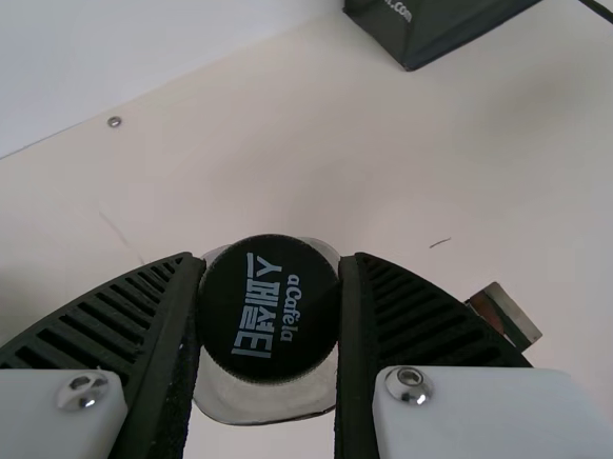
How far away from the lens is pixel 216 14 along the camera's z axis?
1.411 feet

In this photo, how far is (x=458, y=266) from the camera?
38.3 cm

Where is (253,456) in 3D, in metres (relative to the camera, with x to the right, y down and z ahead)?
(-0.041, 0.174, 0.314)

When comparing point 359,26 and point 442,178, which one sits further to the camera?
point 359,26

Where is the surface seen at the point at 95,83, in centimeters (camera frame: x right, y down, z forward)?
(-21.6, -14.9, 41.2)

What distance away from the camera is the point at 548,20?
52.7cm

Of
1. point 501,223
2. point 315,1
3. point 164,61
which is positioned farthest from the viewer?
point 315,1

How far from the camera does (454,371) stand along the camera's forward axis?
0.071 m

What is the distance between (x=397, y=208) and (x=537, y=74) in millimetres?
261

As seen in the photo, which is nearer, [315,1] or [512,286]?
[512,286]

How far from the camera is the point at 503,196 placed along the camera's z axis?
1.364 feet

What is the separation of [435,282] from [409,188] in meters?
0.099

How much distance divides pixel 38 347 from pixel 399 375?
7.0cm

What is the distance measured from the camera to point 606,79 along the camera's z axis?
485mm

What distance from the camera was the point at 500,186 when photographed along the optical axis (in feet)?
1.378

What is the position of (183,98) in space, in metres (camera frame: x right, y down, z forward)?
(-0.138, -0.148, 0.458)

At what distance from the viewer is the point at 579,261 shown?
0.387 meters

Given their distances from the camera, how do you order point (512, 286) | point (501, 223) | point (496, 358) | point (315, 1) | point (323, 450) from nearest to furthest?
1. point (496, 358)
2. point (323, 450)
3. point (512, 286)
4. point (501, 223)
5. point (315, 1)

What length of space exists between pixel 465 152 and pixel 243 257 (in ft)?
1.265

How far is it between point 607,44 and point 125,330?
643 mm

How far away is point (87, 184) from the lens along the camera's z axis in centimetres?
41.0

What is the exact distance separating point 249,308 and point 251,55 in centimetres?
44.9

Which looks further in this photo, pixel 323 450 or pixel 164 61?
pixel 164 61
